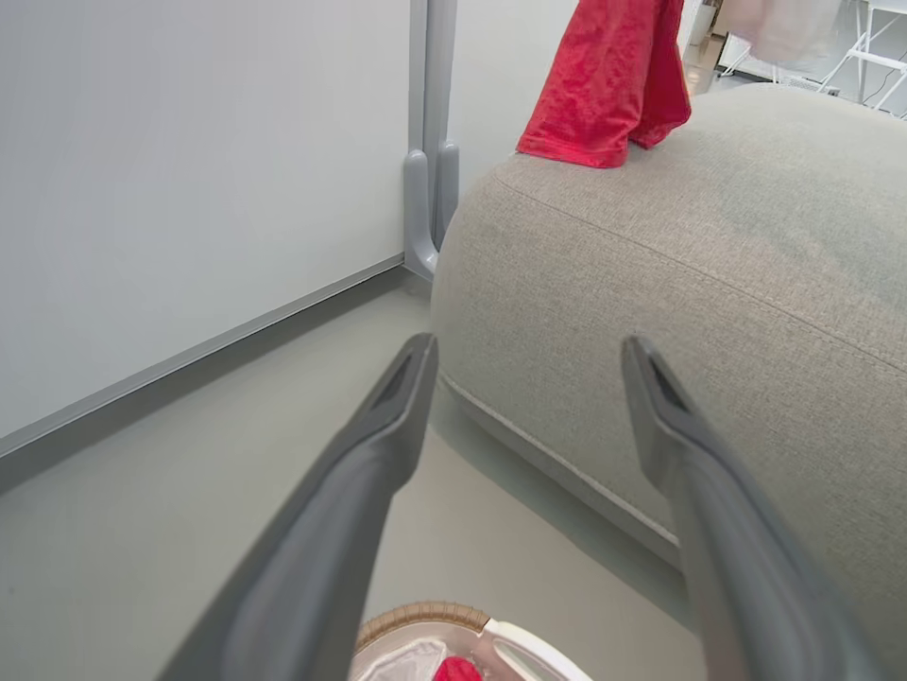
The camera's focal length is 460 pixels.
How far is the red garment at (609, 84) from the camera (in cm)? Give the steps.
True size ≈ 11.4 cm
Edges: (544, 84), (685, 84)
Size in pixels = 685 - 544 = 141 px
Depth = focal length · true size / size in pixels = 460 · 11.4 / 141 = 37.2 cm
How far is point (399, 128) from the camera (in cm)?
60.2
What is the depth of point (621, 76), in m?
0.359
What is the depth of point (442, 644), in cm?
29.3
